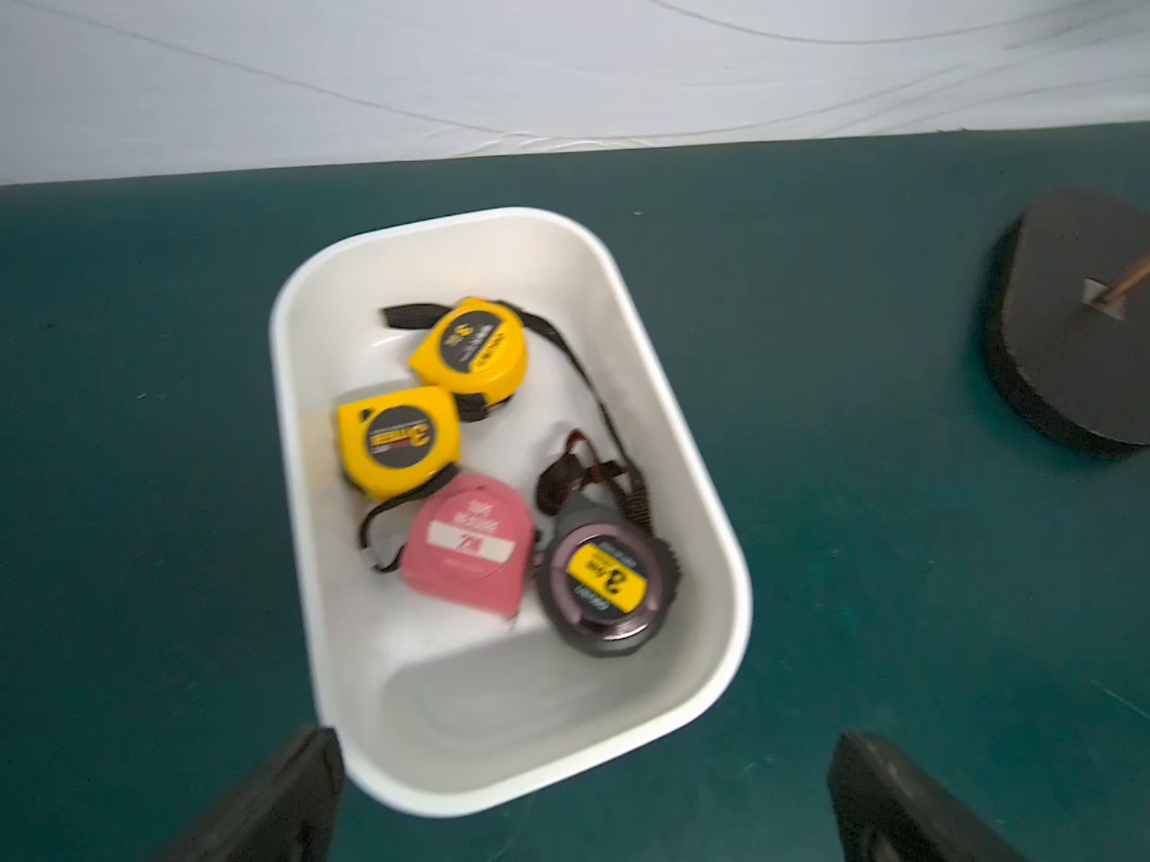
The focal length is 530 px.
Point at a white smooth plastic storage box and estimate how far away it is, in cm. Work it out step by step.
Pixel: (465, 709)
Edges: (370, 233), (584, 769)
Size in pixels = √((584 - 370)² + (769 - 233)²) = 577 px
True size ≈ 24.7 cm
Distance from the camera = focal length · true size / size in pixels = 530 · 24.7 / 577 = 22.7 cm
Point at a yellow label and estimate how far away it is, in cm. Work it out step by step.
Pixel: (598, 570)
Edges: (575, 554), (642, 600)
Size in pixels = √((642 - 575)² + (600 - 554)²) = 81 px
True size ≈ 3.5 cm
Distance from the camera = focal length · true size / size in pixels = 530 · 3.5 / 81 = 22.9 cm
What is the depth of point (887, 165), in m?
0.412
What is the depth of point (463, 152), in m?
0.375
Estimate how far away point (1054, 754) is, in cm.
25.5
